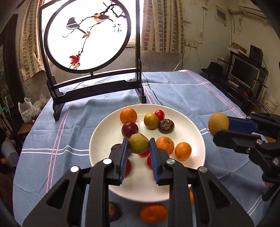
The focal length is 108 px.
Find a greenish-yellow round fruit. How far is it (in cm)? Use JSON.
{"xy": [138, 143], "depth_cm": 11.7}
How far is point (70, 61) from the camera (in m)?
0.272
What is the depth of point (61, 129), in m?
0.275
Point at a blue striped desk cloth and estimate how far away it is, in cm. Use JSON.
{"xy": [56, 139], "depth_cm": 24.3}
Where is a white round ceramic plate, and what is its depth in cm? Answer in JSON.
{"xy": [191, 129], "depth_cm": 25.0}
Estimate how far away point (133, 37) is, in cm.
84.5
